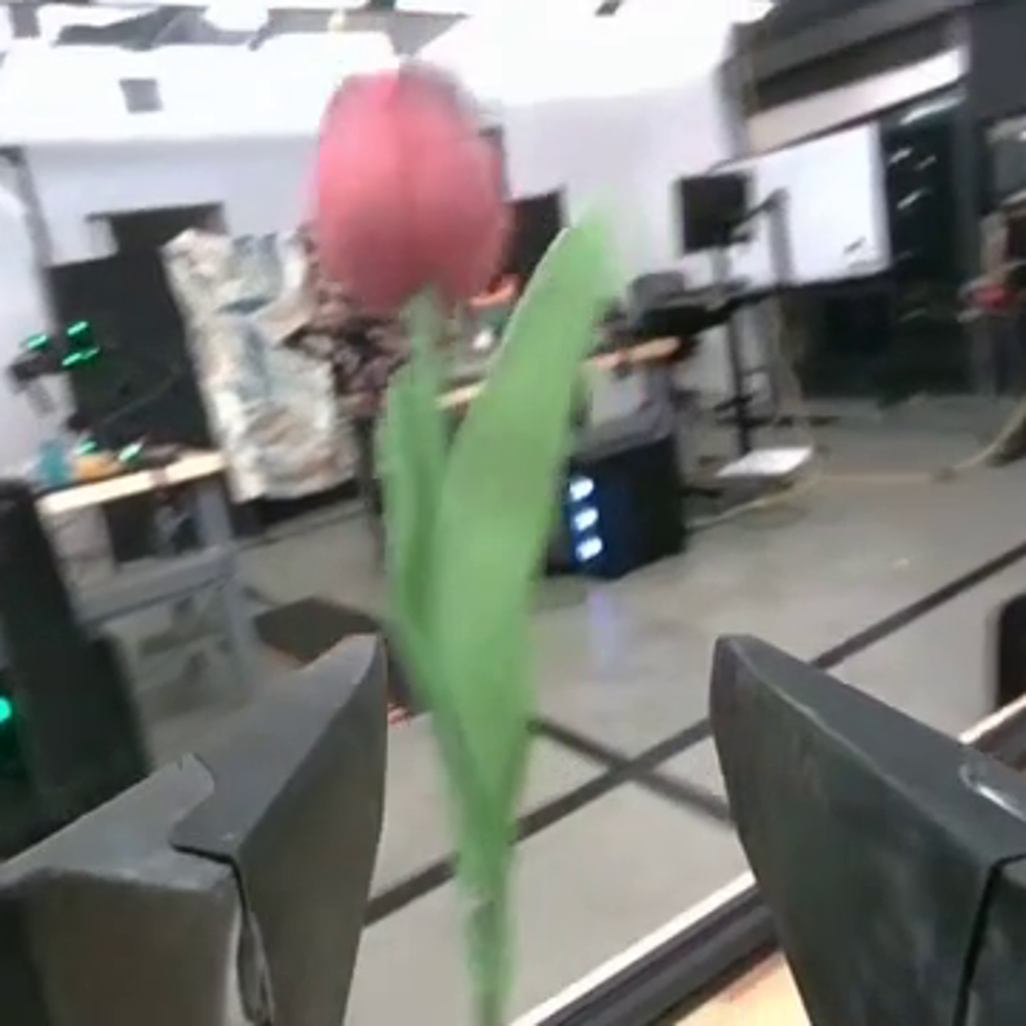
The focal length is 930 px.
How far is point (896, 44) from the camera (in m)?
4.727
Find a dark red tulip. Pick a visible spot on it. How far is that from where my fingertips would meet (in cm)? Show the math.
Where the fingertips would meet: at (551, 683), depth ≈ 11.0 cm
Dark red tulip: at (414, 215), depth ≈ 15.3 cm
Ahead = object depth - fingertip depth = 15.3 - 11.0 = 4.3 cm
Right of the fingertips ≈ -1.9 cm
Down from the fingertips ≈ -7.0 cm
Straight-line distance = √(ahead² + right² + down²) = √(4.3² + (-1.9)² + (-7.0)²) = 8.4 cm
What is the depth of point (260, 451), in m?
5.492
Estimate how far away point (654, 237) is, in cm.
537.9
